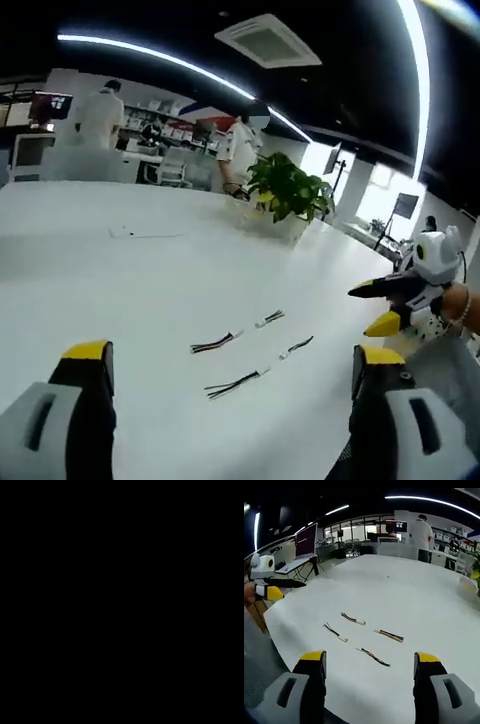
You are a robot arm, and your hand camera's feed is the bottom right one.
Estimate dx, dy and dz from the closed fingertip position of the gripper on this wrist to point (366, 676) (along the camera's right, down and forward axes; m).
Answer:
(-0.012, 0.088, 0.053)

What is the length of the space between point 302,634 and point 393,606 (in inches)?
12.35

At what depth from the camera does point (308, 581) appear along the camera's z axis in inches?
25.16

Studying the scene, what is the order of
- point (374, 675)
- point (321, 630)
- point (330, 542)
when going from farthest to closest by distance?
point (330, 542)
point (321, 630)
point (374, 675)

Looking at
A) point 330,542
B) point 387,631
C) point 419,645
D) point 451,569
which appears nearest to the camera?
point 419,645

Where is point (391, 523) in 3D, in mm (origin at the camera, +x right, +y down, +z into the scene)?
(856, -2580, 2374)

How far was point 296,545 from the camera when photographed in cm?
67.9

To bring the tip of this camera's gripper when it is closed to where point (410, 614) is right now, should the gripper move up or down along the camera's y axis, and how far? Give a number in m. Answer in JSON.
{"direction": "up", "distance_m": 0.029}

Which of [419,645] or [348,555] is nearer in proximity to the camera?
[419,645]

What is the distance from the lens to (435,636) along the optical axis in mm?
229

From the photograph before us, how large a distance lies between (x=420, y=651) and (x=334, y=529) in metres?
6.71

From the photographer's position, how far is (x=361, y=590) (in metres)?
0.45

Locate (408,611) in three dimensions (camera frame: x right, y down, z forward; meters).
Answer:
(0.155, 0.017, 0.321)

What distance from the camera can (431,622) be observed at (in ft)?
0.88

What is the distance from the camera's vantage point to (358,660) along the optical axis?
21.2 cm

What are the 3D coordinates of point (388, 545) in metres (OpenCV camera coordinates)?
(0.292, -0.696, 1.028)

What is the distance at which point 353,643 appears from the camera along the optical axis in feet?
0.82

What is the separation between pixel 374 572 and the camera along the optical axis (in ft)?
2.03

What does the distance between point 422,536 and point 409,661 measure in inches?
102.77

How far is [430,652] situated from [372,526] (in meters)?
5.96

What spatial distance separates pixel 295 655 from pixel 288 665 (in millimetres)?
39

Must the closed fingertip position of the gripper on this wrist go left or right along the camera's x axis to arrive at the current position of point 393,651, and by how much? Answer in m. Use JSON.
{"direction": "right", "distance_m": 0.054}

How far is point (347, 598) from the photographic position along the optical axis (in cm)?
40.7

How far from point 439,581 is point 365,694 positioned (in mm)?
672

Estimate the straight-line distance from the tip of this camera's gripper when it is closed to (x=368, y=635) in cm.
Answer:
14.1

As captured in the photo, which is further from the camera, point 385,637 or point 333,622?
point 333,622

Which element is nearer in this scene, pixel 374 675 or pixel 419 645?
pixel 374 675
